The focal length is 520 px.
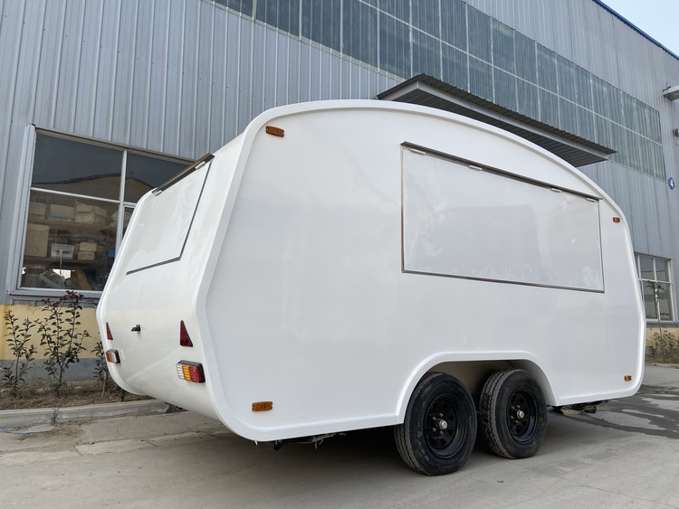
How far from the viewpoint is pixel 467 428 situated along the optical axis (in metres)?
4.68

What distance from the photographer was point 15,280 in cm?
780

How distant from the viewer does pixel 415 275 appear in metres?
4.40

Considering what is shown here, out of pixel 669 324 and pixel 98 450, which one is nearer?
pixel 98 450

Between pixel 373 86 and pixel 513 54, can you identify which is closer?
pixel 373 86

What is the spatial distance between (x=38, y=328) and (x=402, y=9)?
11129 millimetres

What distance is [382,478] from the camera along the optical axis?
14.7ft

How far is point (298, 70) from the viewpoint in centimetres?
1104

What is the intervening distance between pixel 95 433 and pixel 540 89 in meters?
16.6

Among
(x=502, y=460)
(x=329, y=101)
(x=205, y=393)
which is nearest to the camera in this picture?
(x=205, y=393)

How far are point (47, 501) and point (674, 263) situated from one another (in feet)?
76.6

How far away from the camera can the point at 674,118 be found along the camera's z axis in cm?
2383

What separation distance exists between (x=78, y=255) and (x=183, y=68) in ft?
12.8

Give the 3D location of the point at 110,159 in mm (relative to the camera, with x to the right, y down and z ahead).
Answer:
(-3967, -1649, 8969)

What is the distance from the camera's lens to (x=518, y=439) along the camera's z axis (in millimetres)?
5141

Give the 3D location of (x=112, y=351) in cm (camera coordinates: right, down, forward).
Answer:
(-222, 95, 505)

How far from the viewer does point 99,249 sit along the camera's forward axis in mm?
8758

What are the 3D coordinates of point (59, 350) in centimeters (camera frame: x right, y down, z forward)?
(-427, 146, 788)

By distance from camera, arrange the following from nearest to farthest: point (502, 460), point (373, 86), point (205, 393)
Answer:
point (205, 393) → point (502, 460) → point (373, 86)

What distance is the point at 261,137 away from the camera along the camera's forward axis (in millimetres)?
3857

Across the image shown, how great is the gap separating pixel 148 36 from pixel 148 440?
7.02 metres

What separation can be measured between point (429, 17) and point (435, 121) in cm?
1055
